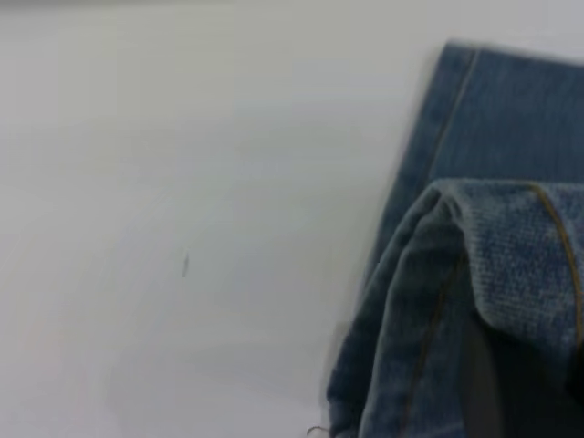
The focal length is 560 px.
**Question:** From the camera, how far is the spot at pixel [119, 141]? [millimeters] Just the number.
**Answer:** 276

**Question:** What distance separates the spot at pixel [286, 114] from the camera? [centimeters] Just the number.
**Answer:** 27.4

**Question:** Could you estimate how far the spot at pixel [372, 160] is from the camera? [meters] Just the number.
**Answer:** 0.260

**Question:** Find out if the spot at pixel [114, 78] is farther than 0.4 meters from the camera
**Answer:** no

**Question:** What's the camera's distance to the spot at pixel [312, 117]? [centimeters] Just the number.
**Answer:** 27.2

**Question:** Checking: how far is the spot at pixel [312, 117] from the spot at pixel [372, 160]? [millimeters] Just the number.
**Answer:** 38

